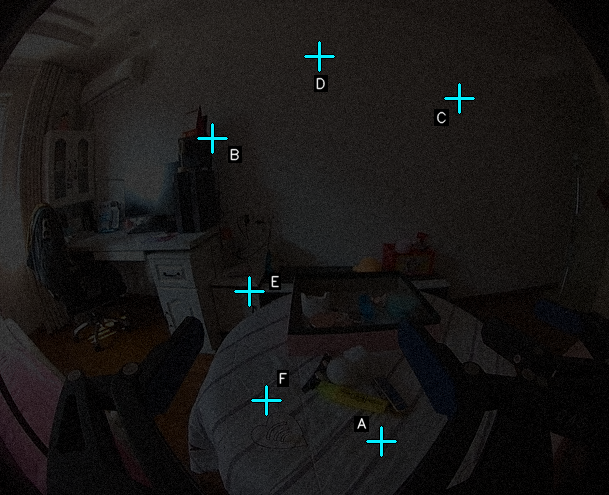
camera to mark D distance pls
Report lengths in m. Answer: 1.25
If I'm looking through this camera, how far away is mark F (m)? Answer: 0.28
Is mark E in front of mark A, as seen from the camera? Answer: no
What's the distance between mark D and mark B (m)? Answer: 0.99
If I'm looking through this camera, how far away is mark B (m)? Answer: 1.44
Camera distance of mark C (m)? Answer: 1.23
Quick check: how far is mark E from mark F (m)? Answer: 1.05
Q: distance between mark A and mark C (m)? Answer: 2.13
